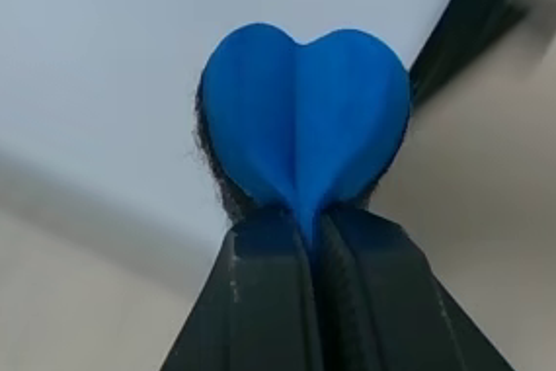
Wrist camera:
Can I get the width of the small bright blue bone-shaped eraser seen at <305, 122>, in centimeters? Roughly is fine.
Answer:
roughly 3 centimeters
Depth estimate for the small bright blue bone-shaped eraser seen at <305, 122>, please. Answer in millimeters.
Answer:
roughly 105 millimeters
